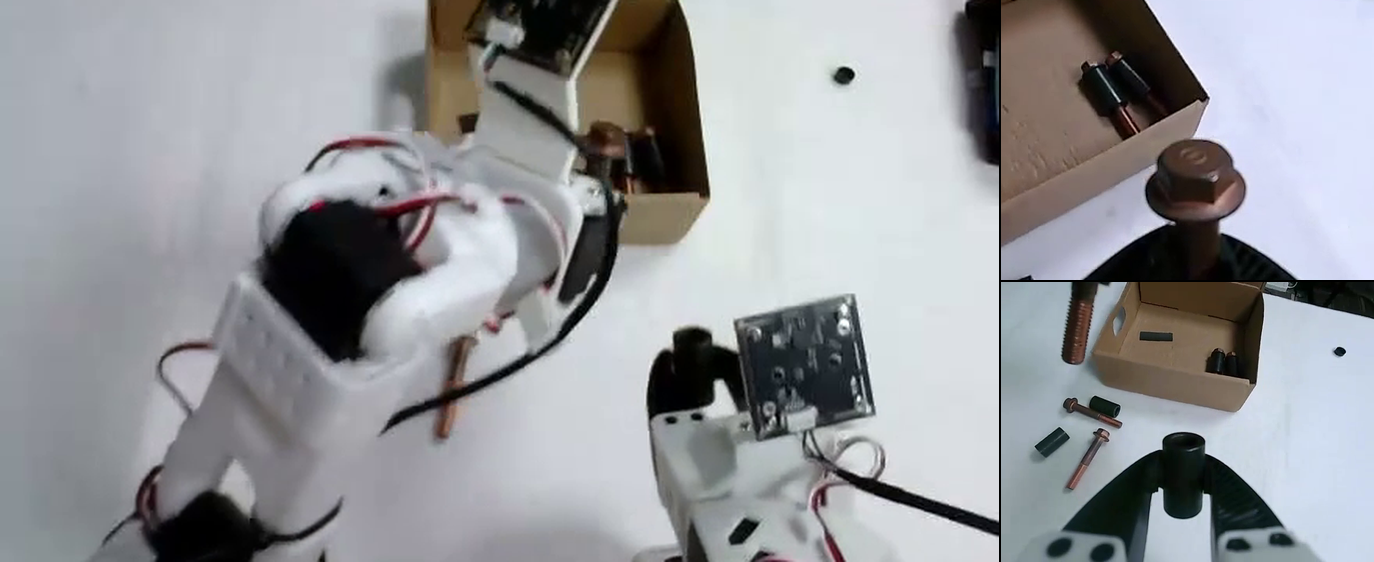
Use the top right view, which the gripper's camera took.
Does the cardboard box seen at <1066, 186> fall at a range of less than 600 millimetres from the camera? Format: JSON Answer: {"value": true}
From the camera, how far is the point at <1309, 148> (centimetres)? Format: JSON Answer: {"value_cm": 40.8}
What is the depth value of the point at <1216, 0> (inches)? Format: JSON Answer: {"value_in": 18.2}
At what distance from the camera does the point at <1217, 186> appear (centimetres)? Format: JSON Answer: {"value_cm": 10.4}
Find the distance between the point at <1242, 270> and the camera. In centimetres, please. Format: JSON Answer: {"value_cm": 10.8}
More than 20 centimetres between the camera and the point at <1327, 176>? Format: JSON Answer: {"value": true}
